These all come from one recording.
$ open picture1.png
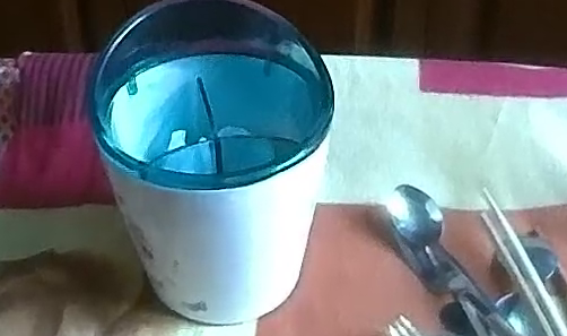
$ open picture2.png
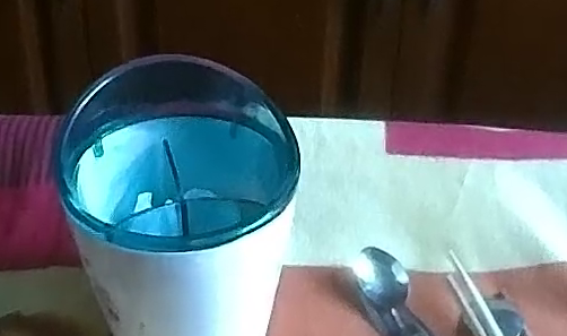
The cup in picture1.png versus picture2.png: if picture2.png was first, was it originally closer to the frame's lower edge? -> Yes.
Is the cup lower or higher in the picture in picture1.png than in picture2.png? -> Higher.
